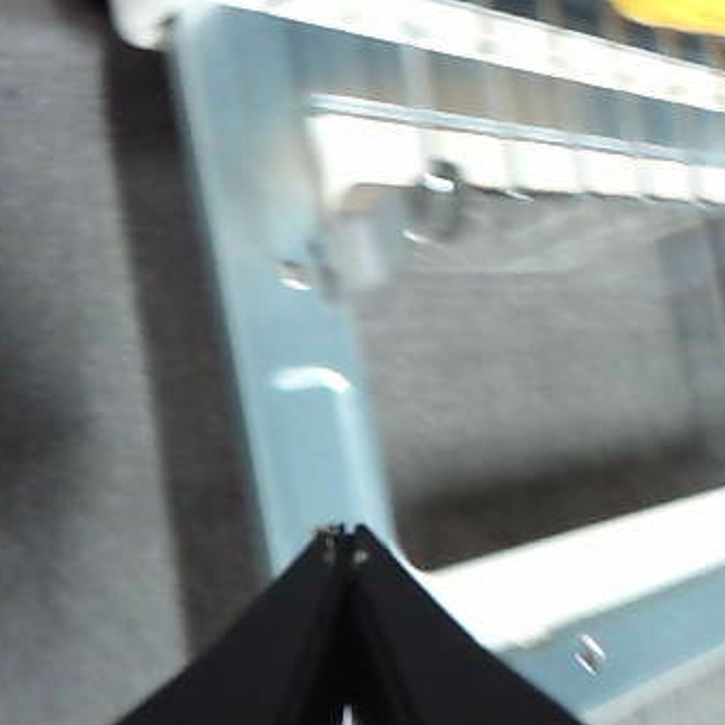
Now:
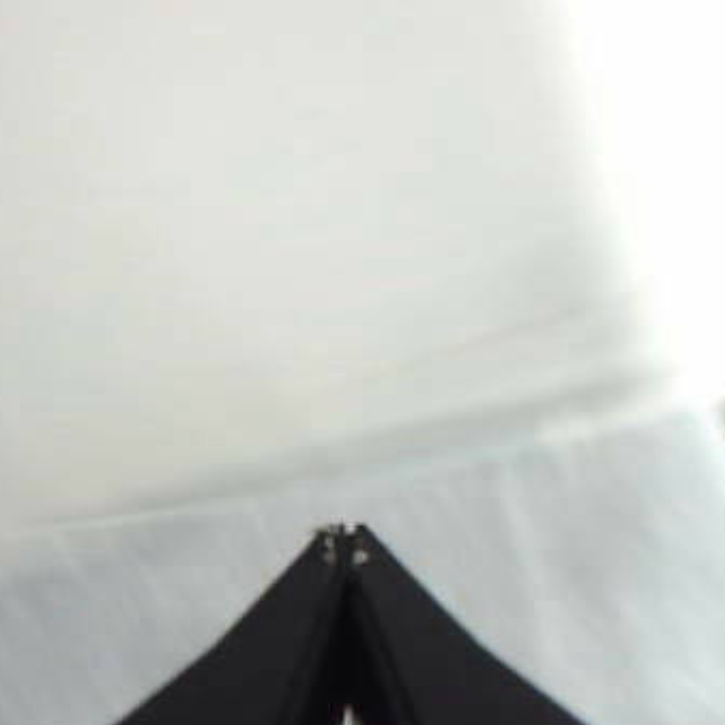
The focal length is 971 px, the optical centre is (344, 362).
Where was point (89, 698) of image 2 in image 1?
[383, 309]
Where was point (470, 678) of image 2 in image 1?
on the gripper
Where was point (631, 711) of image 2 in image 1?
out of view
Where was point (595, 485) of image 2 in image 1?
out of view
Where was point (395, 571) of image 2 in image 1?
on the gripper
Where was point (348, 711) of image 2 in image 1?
on the gripper
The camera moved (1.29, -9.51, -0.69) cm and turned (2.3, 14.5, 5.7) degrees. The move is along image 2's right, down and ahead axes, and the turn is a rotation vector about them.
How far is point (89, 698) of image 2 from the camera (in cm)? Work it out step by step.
Same point in image 1: (383, 309)
Lens distortion: small
With the camera's turn undone = (383, 309) rotated by (-2.3, -14.5, -5.7) degrees = (131, 356)
Shift in y = 356 − 698 = -342 px
Pixels from centre = 356 − 362 = -6 px
Depth = (focal length × move down − pixels from centre × move ahead) ÷ shift = (971 × (-9.51) − (-6) × (-0.69)) ÷ (-342) = (-9234.21 − 4.14) ÷ (-342) = -9238.35 ÷ (-342) = 27.0 cm
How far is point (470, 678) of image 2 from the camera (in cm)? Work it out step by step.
Same point in image 1: it moves with the camera, so can't triangulate
Depth by eye ≈ 8.9 cm
